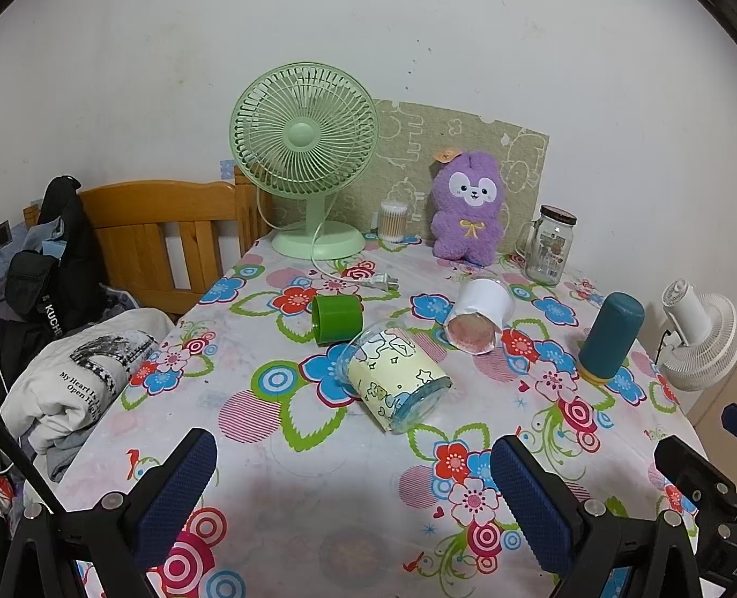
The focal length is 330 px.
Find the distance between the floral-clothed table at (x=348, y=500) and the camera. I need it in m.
0.203 metres, roughly.
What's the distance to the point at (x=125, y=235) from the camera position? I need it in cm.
Looks like 69.2 centimetres.
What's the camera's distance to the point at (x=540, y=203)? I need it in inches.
24.7 inches or so.
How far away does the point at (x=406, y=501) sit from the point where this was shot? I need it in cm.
Maybe 20.4 centimetres.
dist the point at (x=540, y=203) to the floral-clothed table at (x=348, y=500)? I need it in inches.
It comes to 26.6 inches.
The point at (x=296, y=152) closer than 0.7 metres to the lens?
yes
